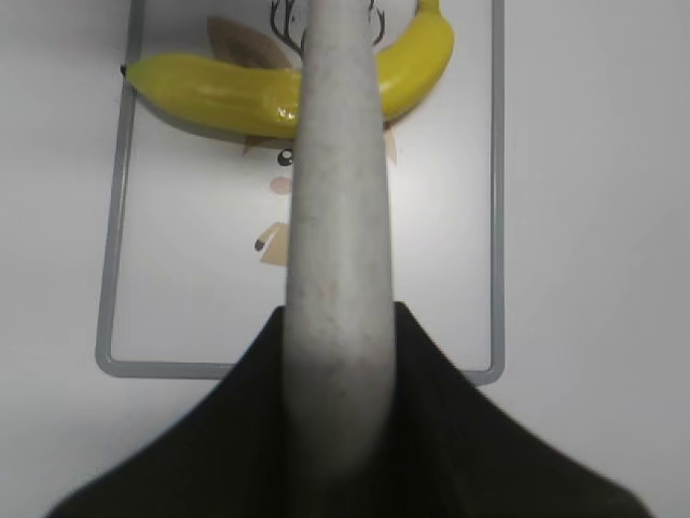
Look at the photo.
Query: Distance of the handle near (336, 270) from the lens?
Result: about 9 cm
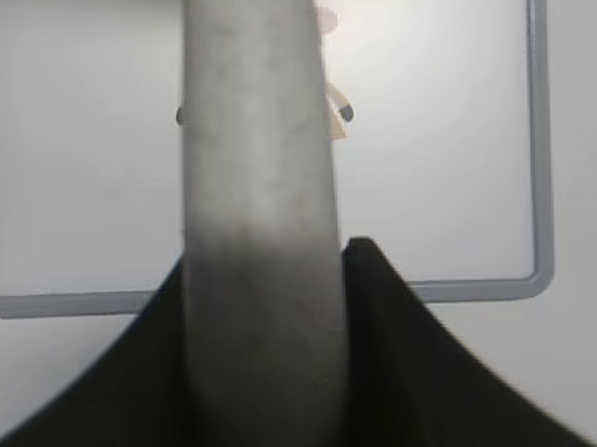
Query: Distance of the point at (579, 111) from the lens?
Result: about 28 cm
